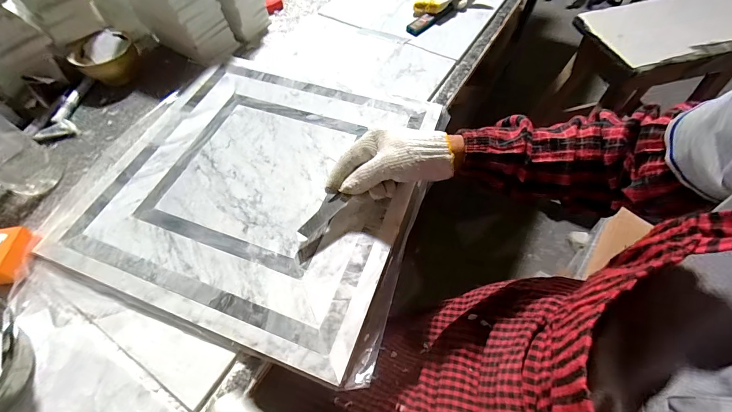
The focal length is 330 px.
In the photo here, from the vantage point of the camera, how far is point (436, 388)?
1.408ft

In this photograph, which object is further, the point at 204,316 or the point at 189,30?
the point at 189,30

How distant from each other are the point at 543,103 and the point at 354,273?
50.04 inches

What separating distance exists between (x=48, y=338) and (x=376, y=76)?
54.3cm

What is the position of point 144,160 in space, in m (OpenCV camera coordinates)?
(-0.307, -0.064, 0.459)

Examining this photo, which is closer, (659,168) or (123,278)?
(659,168)

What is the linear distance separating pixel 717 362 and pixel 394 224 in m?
0.28

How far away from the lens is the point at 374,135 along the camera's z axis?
0.37 meters

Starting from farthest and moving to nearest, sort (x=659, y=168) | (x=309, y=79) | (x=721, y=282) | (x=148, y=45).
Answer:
(x=148, y=45) > (x=309, y=79) > (x=659, y=168) > (x=721, y=282)

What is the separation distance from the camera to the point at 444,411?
1.327 feet

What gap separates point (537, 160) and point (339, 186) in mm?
214

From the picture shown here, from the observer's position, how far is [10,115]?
1.739 ft

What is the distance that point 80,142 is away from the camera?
0.51 meters

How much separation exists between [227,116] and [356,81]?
20.9 centimetres

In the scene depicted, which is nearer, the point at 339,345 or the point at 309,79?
the point at 339,345

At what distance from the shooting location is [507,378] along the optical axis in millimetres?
340

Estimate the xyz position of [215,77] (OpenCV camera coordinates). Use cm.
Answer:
(-24.7, -21.2, 54.2)

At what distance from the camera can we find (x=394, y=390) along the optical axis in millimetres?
468

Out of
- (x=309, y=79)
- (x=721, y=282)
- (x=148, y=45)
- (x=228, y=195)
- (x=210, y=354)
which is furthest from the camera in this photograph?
(x=148, y=45)

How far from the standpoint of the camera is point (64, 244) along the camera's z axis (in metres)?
0.39

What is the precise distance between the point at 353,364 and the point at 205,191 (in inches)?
11.12

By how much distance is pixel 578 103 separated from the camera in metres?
1.27

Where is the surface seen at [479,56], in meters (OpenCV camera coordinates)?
(0.204, -0.269, 0.596)
